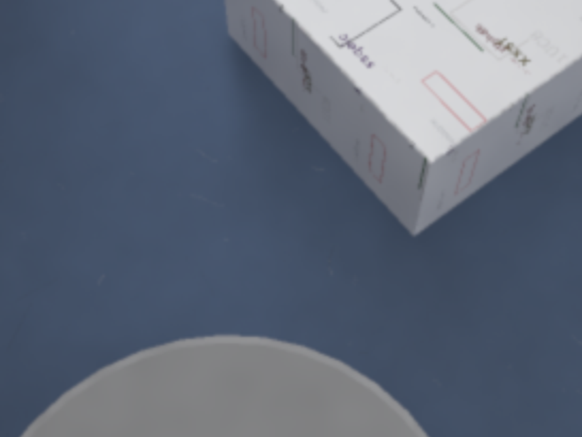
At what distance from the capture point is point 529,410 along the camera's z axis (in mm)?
390

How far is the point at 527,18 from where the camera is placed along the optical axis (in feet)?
1.31

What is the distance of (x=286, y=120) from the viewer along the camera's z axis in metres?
0.45

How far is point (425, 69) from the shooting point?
0.39 meters

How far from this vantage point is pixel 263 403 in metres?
0.38
